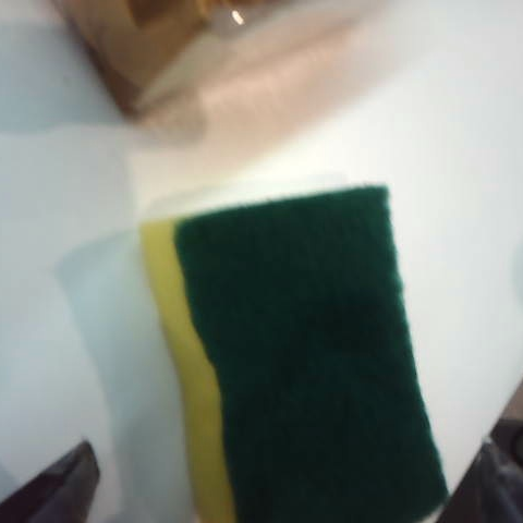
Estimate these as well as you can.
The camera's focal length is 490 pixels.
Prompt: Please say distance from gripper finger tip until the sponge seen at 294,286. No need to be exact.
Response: The Euclidean distance from the gripper fingertips to the sponge seen at 294,286 is 2 in.

